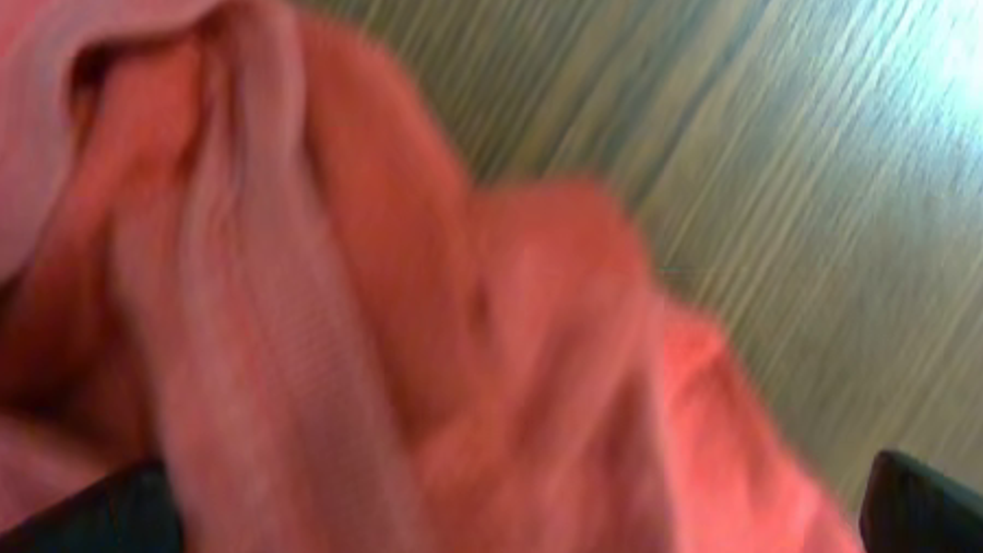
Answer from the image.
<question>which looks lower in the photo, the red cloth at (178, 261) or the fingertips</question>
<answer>the fingertips</answer>
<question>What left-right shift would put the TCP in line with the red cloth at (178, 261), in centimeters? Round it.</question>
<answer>left by 6 cm</answer>
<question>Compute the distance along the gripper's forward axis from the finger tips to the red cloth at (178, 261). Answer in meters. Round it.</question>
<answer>0.04 m</answer>
